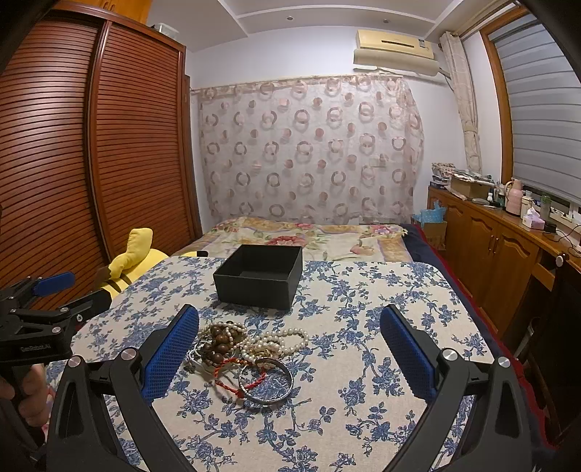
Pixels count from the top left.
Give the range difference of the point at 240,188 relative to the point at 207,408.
82.2 inches.

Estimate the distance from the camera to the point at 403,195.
78.8 inches.

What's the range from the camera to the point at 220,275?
13.6 inches.

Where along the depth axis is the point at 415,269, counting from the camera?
16.6 inches.

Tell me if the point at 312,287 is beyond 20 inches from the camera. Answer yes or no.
No.

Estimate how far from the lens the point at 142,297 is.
15.0 inches.

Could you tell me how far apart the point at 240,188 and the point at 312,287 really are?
81.3 inches.

